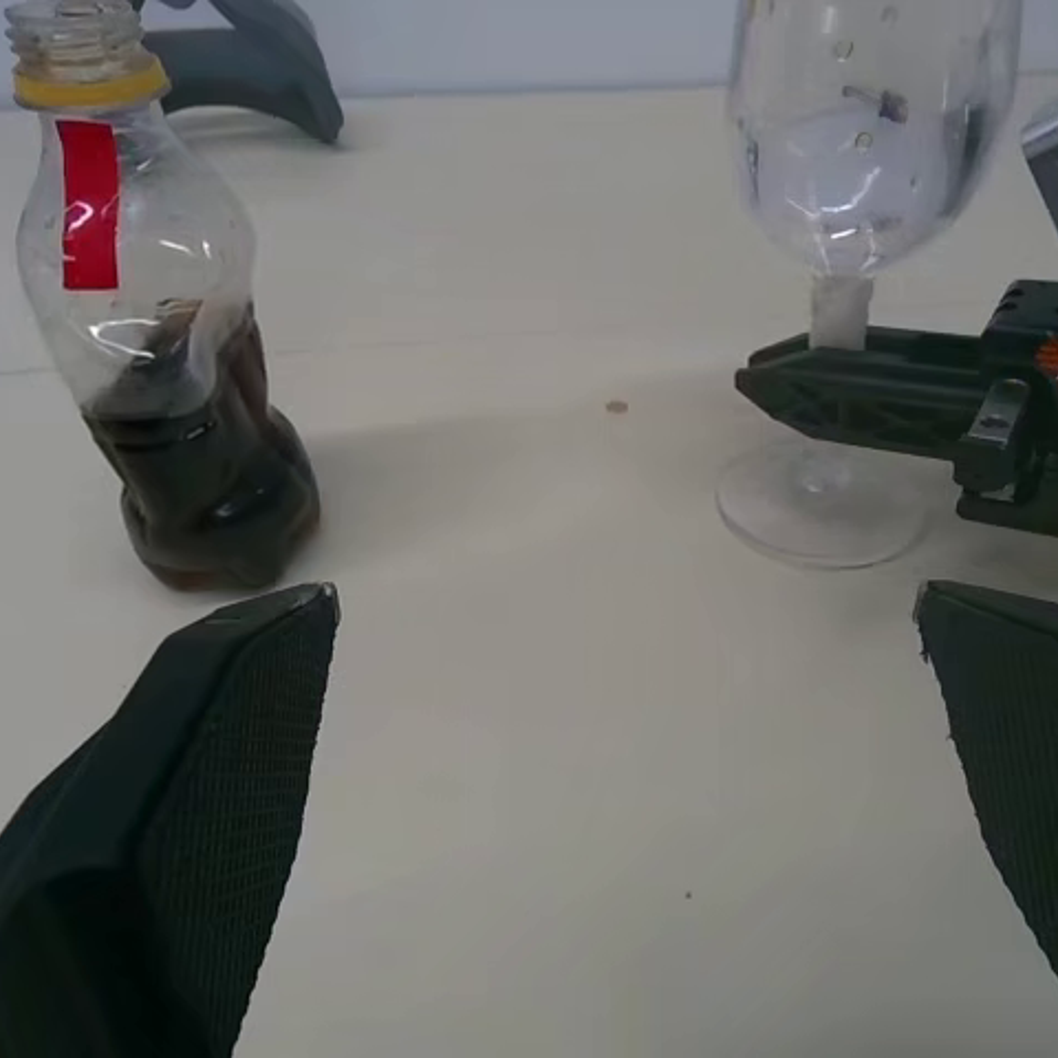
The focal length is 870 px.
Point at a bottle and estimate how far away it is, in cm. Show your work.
Position in the image: (133, 236)
Edges: (39, 321), (253, 267)
Apparent size = √((253 − 39)² + (321 − 267)²) = 221 px
Real size ≈ 5.4 cm
Distance from the camera = focal length × real size ÷ apparent size = 870 × 5.4 ÷ 221 = 21.3 cm
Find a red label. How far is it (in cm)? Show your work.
Position in the image: (89, 148)
Edges: (85, 123), (94, 290)
Apparent size = √((94 − 85)² + (290 − 123)²) = 167 px
Real size ≈ 3.7 cm
Distance from the camera = focal length × real size ÷ apparent size = 870 × 3.7 ÷ 167 = 19.3 cm
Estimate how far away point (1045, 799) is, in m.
0.077
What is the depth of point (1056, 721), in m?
0.076
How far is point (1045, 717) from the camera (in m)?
0.077
